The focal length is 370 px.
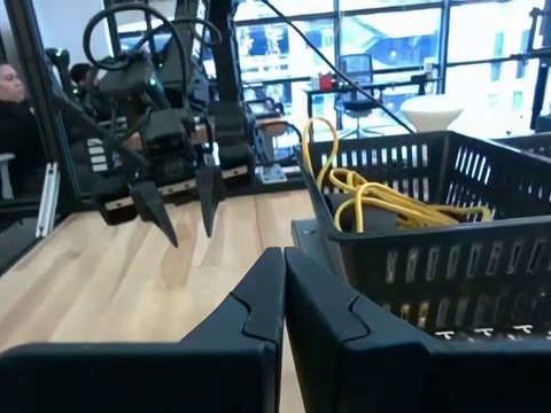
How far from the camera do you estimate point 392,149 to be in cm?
26.6

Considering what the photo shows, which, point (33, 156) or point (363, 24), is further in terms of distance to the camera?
point (363, 24)

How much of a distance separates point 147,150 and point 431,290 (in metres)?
0.34

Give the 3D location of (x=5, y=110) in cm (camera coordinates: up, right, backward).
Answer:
(52.6, -148.2, -195.5)

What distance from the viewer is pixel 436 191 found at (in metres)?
0.27

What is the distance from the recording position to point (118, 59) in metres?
0.43

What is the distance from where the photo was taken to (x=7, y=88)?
195.7 centimetres

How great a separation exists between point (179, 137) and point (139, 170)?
0.06 m

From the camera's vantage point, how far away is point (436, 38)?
3.59m

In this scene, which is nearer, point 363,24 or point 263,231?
point 263,231

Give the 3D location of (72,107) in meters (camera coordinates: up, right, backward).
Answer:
(0.182, -0.371, -0.663)

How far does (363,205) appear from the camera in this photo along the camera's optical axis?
0.21 m

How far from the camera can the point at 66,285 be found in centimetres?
47.6

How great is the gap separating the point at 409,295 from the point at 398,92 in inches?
156.52

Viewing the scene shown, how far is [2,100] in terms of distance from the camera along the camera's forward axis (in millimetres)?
1970

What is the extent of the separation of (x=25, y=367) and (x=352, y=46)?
405.9 cm

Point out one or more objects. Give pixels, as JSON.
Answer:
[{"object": "rubber-band basket", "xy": [428, 248]}]

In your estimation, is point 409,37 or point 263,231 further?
point 409,37
